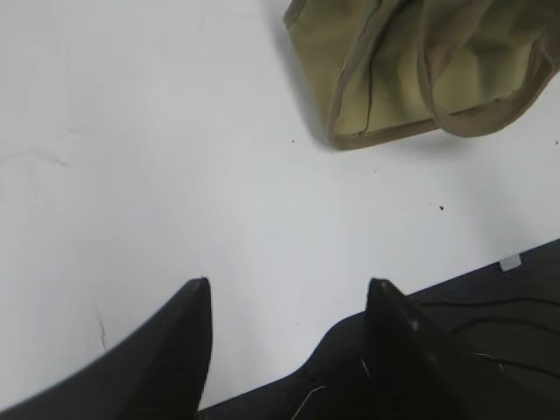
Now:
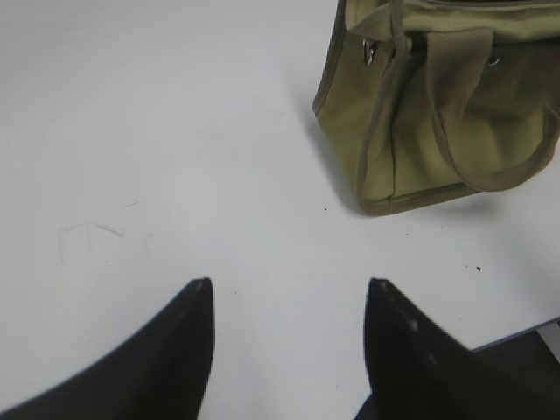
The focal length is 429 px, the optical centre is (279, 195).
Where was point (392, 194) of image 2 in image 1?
[364, 130]
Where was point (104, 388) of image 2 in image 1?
on the gripper
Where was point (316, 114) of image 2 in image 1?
[287, 27]
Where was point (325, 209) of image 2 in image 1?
[293, 141]
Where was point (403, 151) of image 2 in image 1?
[381, 86]
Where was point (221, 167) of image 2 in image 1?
[178, 87]
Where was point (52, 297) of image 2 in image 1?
[0, 238]
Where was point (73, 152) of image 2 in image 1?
[1, 61]
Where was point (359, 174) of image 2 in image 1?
[332, 111]
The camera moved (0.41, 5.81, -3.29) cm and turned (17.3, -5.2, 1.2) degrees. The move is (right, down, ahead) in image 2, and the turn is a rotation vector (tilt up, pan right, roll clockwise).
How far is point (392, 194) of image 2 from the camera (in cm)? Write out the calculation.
In image 1: (364, 130)
Lens distortion: small
Without the rotation = (364, 130) rotated by (-17.3, 5.2, -1.2) degrees = (405, 258)
Disparity in y = 258 - 194 = 64 px
Pixels from centre = 258 - 195 = 63 px
Depth = (focal length * move down - pixels from centre * move ahead) / disparity = (429 * 5.81 - 63 * (-3.29)) / 64 = (2492.49 - (-207.27)) / 64 = 2699.76 / 64 = 42.2 cm
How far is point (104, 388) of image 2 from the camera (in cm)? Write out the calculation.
In image 1: it moves with the camera, so can't triangulate
Depth ~ 6.8 cm
